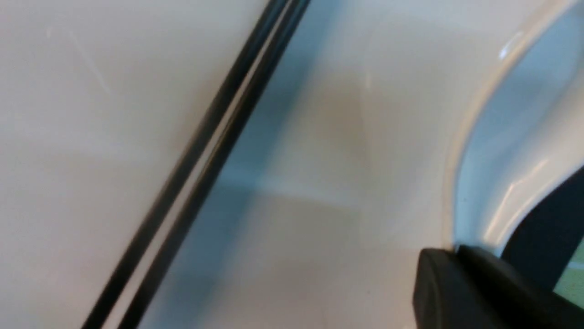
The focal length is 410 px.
Q1. So how far is the point at (448, 174) from the point at (334, 225)? Measure in m.
A1. I'd say 0.044 metres.

Q2. Depth reading at the point at (471, 154)? Measure in m.
A2. Around 0.138 metres.

Q3. depth of the point at (331, 153)
Measure in m.
A3. Estimated at 0.143 metres.

